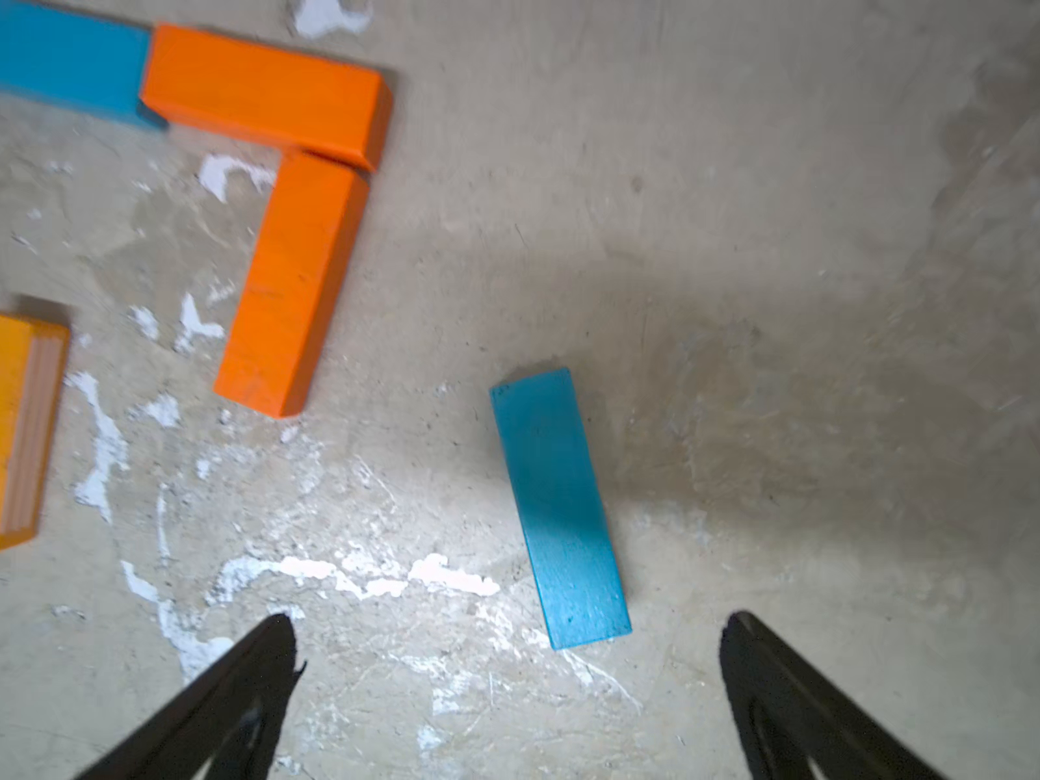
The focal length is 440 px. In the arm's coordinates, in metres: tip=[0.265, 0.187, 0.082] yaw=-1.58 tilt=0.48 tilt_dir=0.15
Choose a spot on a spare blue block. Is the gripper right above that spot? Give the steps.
Spare blue block: at (557, 506)
Spot straight below the gripper: (522, 544)
Error right in the picture ~ 0.012 m
Error up in the picture ~ 0.013 m
Picture right, in the arm's axes = (cos(yaw), sin(yaw)) = (cos(-1.58), sin(-1.58)) = (-0.009, -1.000)
Picture up, in the arm's axes = (-sin(yaw), cos(yaw)) = (1.000, -0.009)
Move = error right * picture right + error up * picture up = 0.012 * (-0.009, -1.000) + 0.013 * (1.000, -0.009) = (0.013, -0.012) m
Goal = tip + move = (0.265, 0.187) + (0.013, -0.012) = (0.278, 0.175) m
Distance to move = sqrt(0.013**2 + (-0.012)**2) = 0.018 m
Lined up (within 0.02 m)? 0.018 < 0.02, so yes
